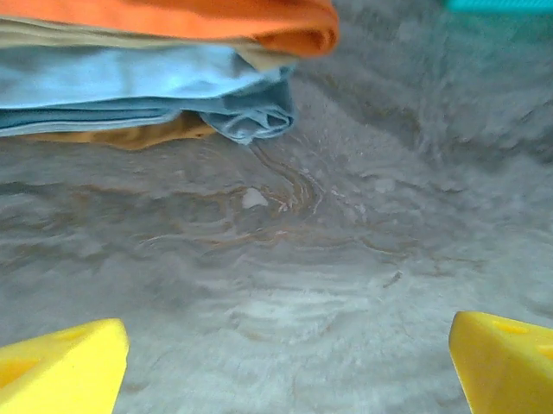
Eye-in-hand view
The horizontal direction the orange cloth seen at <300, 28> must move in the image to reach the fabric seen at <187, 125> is left.
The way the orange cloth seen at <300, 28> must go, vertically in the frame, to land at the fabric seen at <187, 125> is down.
